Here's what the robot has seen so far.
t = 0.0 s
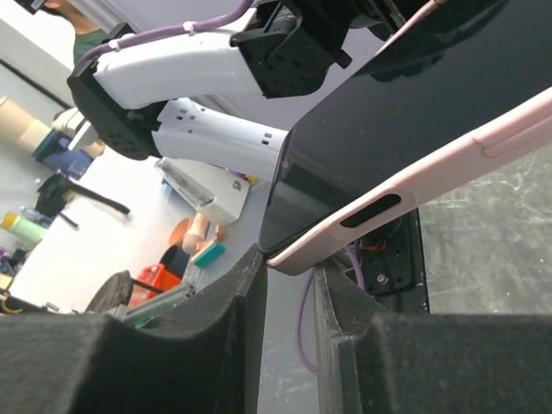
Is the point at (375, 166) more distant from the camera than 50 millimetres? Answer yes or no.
yes
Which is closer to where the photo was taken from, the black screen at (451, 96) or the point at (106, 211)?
the black screen at (451, 96)
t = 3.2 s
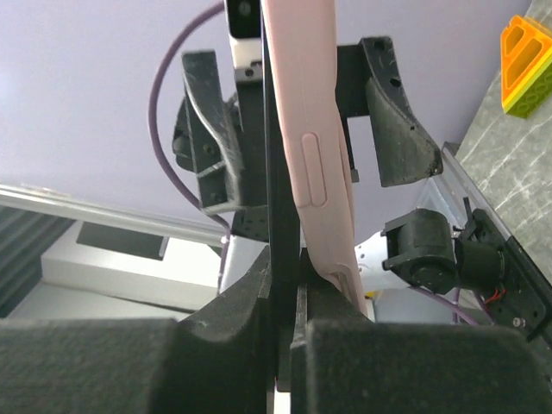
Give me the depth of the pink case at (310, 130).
86 millimetres
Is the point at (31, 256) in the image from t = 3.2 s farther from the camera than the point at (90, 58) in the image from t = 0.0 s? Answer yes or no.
yes
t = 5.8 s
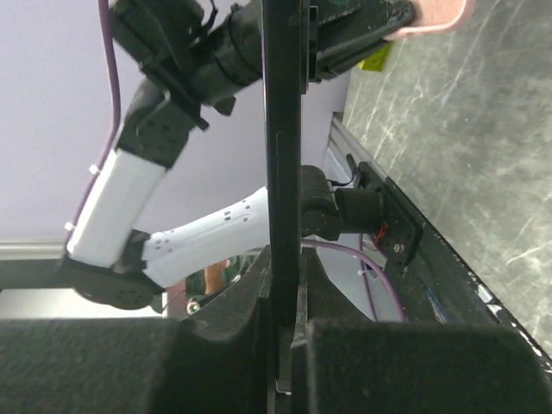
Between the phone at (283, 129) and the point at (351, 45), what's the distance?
206 millimetres
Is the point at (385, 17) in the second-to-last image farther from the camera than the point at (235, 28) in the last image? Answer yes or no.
yes
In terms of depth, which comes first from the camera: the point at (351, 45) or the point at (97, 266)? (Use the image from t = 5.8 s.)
the point at (351, 45)
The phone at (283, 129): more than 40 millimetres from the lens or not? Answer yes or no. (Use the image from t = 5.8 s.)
yes
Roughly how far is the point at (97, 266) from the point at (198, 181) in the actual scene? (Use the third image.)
358 millimetres
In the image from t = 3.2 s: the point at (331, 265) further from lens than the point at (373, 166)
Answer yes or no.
no
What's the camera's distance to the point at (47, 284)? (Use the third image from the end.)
2263 millimetres
